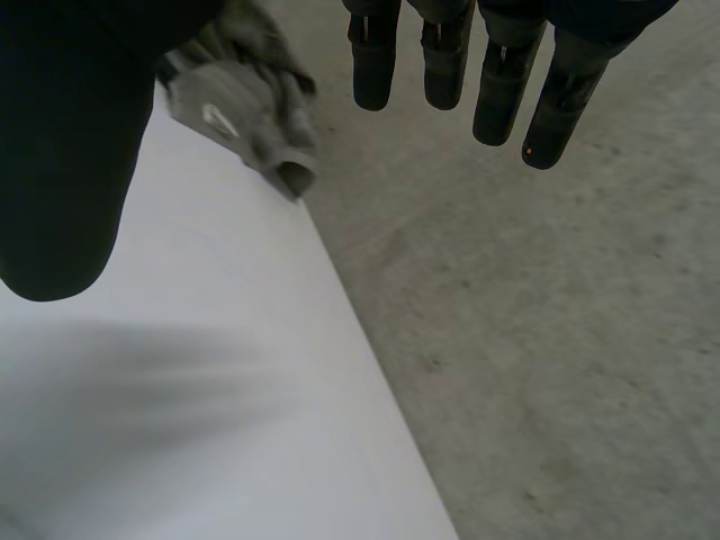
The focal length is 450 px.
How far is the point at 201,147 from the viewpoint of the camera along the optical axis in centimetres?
50.4

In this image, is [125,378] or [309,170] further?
[309,170]

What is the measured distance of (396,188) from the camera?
2.289 feet

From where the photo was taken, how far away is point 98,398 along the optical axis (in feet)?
0.758

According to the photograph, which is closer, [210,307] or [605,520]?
[210,307]

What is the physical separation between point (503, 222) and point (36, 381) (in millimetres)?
563

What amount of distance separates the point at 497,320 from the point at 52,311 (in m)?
0.518

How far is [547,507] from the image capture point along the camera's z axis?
0.547 meters

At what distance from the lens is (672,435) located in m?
0.511

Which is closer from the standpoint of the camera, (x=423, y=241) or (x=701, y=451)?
(x=701, y=451)

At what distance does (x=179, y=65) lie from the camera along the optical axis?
487 millimetres

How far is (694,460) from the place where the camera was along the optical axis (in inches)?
19.67

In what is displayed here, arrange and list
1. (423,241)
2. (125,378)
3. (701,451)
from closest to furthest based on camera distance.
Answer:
(125,378) < (701,451) < (423,241)

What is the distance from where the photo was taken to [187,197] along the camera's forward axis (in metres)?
0.418

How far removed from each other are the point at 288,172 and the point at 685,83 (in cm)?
55.4

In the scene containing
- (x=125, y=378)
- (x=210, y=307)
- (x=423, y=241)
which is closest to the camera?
(x=125, y=378)

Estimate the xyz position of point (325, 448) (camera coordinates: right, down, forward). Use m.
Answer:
(-0.027, 0.164, 0.399)

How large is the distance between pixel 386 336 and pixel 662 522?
15.44 inches

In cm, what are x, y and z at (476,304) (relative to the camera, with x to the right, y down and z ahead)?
(16.9, 5.3, 62.2)

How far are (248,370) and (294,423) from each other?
2.46 inches

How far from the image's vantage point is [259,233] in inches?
20.53

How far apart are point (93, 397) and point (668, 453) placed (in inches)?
23.33

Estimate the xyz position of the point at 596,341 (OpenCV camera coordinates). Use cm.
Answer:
(30.4, 9.5, 55.7)
